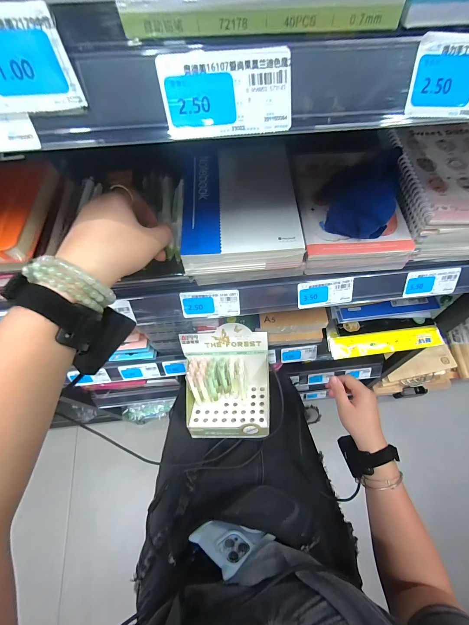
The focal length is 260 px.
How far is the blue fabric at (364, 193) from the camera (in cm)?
33.5
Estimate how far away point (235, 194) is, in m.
0.343
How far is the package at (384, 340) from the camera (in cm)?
54.3
